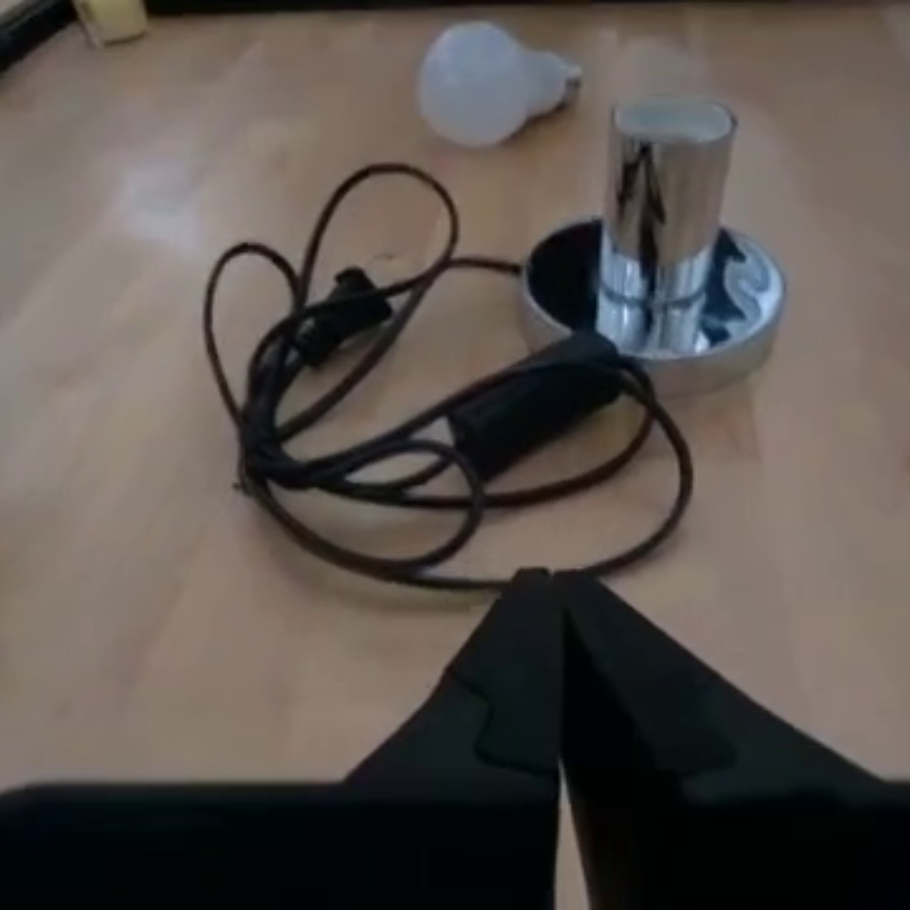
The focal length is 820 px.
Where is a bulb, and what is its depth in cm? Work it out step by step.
Location: (496, 84)
Endpoints: (426, 60), (540, 115)
Span in pixels = sqrt((540 - 426)^2 + (115 - 60)^2) = 127 px
Real span: about 6.6 cm
Distance from the camera = focal length * real span / span in pixels = 820 * 6.6 / 127 = 42.6 cm
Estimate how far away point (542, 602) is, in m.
0.093
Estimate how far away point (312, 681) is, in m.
0.218
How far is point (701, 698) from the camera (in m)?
0.070
